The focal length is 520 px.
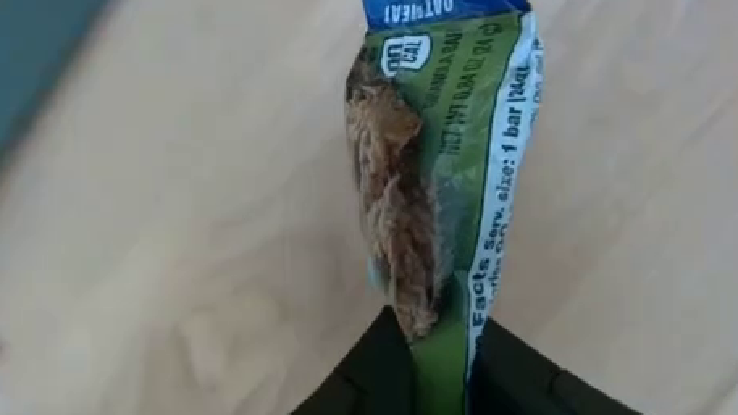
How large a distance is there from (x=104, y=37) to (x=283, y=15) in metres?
0.043

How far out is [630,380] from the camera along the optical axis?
0.135 m

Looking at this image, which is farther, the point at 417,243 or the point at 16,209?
the point at 16,209

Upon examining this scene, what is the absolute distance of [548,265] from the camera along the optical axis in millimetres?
132

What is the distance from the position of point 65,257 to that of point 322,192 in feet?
0.220

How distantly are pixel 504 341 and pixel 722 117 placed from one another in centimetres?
8.9

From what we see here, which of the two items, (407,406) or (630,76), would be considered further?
(630,76)

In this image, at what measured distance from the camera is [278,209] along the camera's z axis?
0.130 meters

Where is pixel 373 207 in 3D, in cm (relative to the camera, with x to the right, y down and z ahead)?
(0.1, 0.0, 8.5)

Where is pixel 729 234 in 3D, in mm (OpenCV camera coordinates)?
(92, 7, 131)

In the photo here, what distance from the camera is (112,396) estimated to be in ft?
0.445

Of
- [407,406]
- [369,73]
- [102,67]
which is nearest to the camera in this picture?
[407,406]

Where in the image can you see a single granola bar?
[440, 176]

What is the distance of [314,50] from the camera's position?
126mm

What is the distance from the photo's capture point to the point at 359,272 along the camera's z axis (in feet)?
0.432

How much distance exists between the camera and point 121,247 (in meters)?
0.131

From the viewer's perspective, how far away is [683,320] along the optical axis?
13.3 cm

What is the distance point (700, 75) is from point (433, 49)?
84 mm
